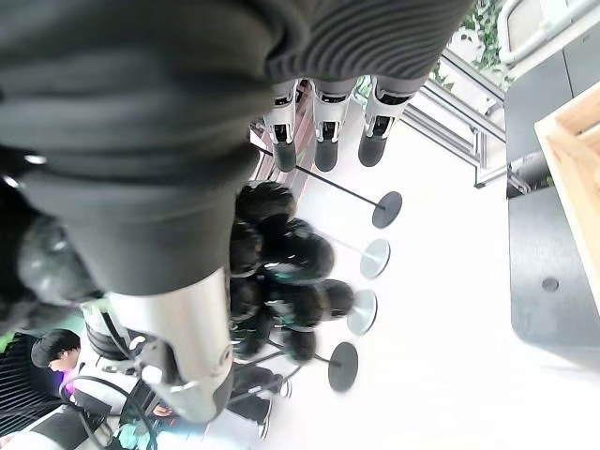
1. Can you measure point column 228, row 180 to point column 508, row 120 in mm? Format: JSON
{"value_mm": 1039}
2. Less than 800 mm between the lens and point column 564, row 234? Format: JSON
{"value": true}
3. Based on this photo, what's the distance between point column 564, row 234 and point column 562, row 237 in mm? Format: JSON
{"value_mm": 6}
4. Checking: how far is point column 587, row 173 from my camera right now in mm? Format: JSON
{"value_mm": 481}
